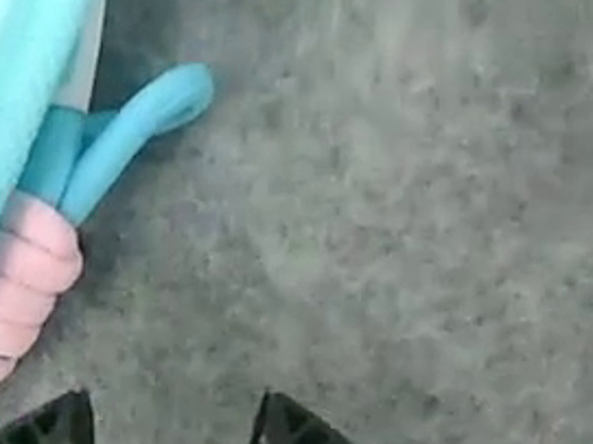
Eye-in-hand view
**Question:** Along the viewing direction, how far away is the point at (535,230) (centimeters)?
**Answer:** Roughly 16.8 cm

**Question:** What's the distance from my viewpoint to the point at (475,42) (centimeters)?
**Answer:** Roughly 16.7 cm

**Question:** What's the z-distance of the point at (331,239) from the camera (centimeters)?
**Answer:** Roughly 15.9 cm

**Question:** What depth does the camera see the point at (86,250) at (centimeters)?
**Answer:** Roughly 15.0 cm

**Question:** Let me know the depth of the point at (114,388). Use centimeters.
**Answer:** Roughly 15.0 cm

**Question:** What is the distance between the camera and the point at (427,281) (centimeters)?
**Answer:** Roughly 16.3 cm

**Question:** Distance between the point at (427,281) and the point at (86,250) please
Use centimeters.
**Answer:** Roughly 5.5 cm

